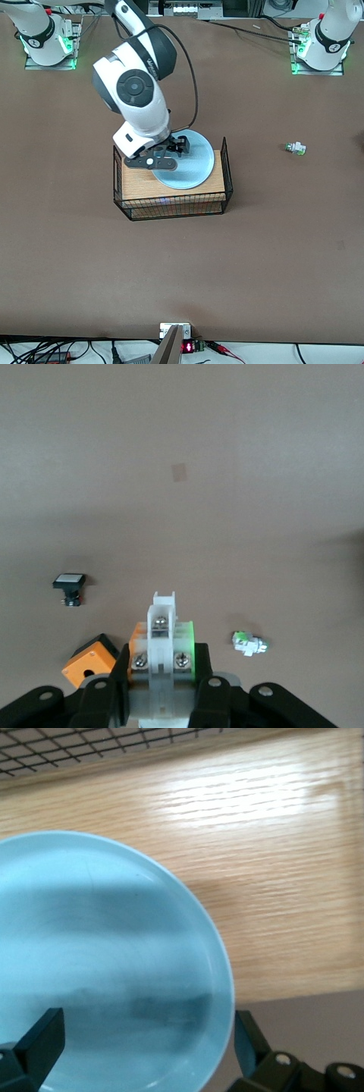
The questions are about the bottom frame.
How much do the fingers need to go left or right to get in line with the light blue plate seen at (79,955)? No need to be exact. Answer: 0.04 meters left.
